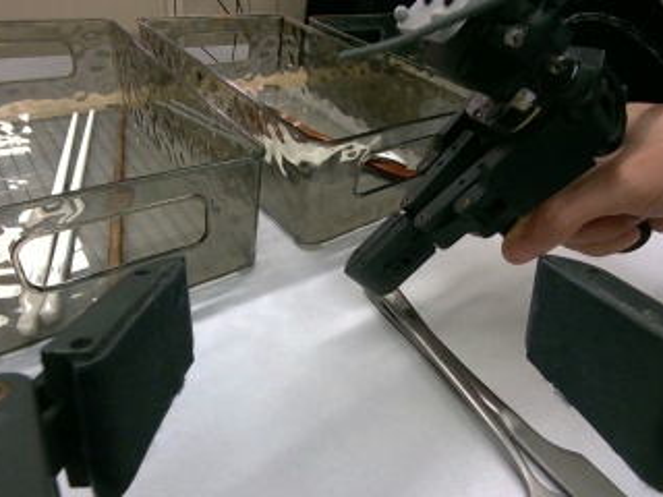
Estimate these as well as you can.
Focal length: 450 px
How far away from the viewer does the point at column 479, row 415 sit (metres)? 0.212
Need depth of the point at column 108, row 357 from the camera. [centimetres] 6.5
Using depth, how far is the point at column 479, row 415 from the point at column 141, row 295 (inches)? 7.2
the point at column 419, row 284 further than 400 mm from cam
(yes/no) No
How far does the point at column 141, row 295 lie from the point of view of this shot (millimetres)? 80
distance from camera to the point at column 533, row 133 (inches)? 6.8
